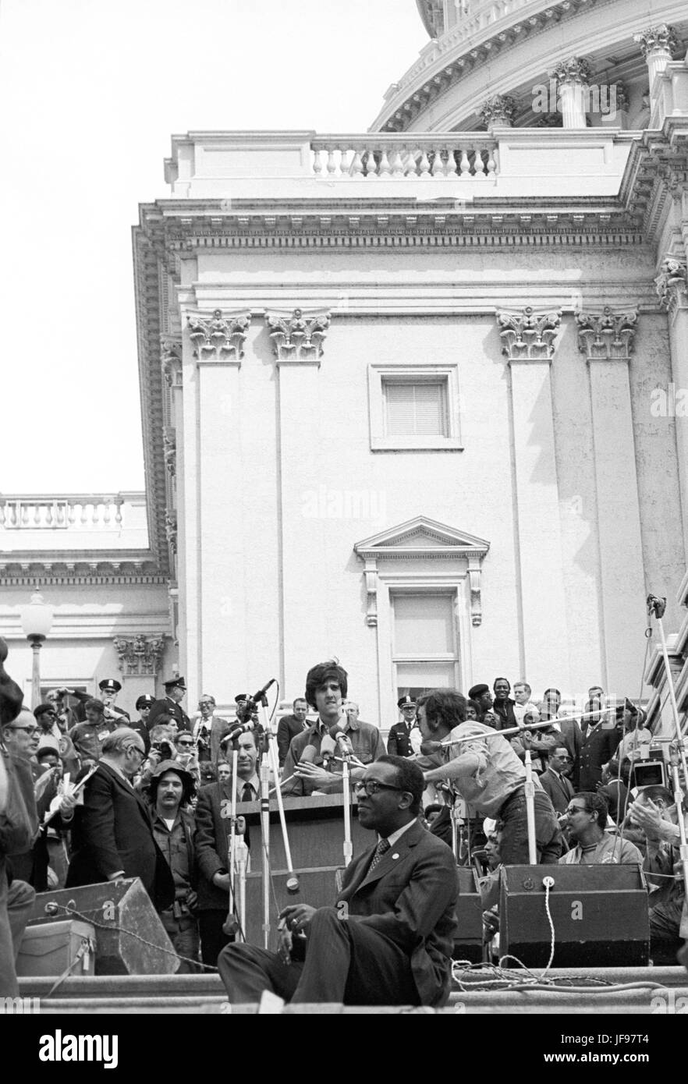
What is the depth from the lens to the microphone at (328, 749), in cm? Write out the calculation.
Edge pixels: (328, 734), (326, 769)
True size across the view ≈ 28.7 cm
Size in the image = √((328 − 326)² + (769 − 734)²) = 35 px
Focal length ≈ 2080 px
Distance from the camera = focal length × true size ÷ size in the image = 2080 × 28.7 ÷ 35 = 1705.6 cm
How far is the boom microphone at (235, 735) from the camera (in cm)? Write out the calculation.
Edge pixels: (221, 740), (254, 724)
True size across the view ≈ 29.6 cm
Size in the image = √((254 − 221)² + (740 − 724)²) = 37 px
Distance from the camera = focal length × true size ÷ size in the image = 2080 × 29.6 ÷ 37 = 1664.0 cm
